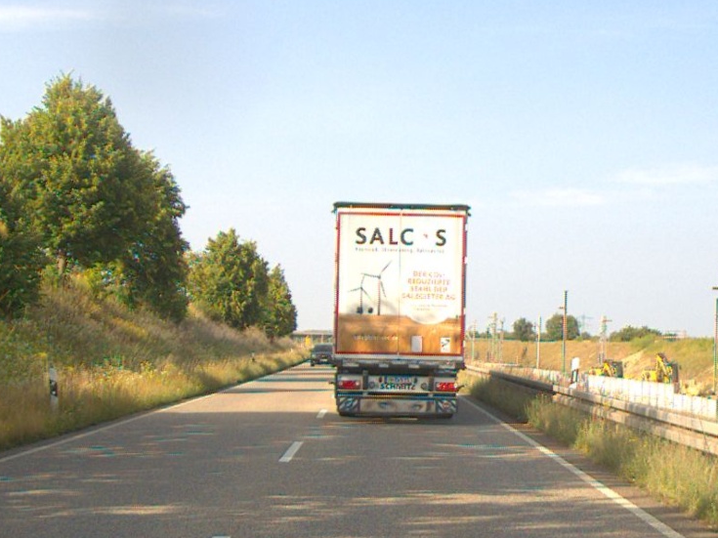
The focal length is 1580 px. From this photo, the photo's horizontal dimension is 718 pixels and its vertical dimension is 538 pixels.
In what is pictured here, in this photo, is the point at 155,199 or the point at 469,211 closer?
the point at 469,211

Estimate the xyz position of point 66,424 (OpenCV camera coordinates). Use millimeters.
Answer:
(-4878, 2485, 26505)

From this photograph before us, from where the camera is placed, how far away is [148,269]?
73.6m

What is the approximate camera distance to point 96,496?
15.7 metres

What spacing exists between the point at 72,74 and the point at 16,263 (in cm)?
1725

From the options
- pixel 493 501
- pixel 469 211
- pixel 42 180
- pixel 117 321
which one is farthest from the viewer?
pixel 117 321

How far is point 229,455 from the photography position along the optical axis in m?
21.4

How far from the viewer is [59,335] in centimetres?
4860

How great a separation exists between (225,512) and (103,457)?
7331 millimetres

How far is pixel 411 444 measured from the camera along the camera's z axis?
24.2m

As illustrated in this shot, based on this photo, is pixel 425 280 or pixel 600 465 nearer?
pixel 600 465

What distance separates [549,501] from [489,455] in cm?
646

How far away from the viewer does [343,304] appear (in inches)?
1156

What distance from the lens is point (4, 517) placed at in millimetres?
13865

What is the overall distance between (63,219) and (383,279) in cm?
3255

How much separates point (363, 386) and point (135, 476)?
11786 millimetres

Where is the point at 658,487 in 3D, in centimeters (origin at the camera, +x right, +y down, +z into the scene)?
(321, 223, 1669)

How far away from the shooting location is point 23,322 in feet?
145

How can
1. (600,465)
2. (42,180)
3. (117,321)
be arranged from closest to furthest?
(600,465)
(42,180)
(117,321)

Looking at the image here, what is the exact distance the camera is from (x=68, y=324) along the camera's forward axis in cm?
4972

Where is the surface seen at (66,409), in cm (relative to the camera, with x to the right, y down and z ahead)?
(-517, 237, 2808)

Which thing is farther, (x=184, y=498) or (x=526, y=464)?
(x=526, y=464)

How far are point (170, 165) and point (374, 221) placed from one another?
150 feet
